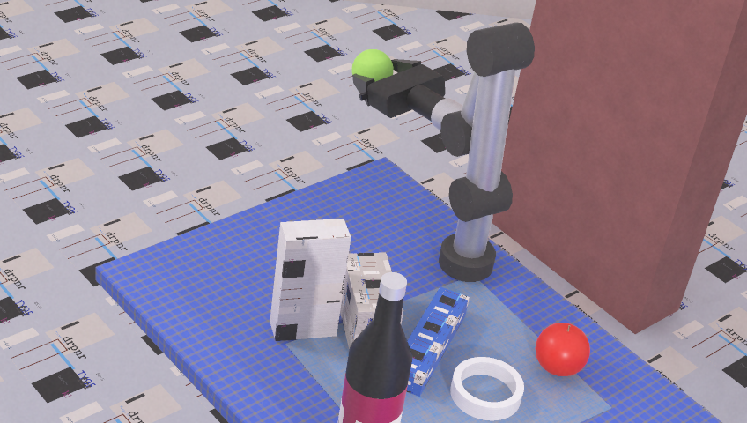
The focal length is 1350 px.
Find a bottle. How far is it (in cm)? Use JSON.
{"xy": [379, 361], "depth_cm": 156.8}
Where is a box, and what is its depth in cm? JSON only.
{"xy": [434, 336], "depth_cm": 186.3}
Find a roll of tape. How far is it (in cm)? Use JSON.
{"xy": [481, 405], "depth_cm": 178.5}
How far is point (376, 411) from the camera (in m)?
1.61
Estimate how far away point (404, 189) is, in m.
2.19
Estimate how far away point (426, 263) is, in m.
2.05
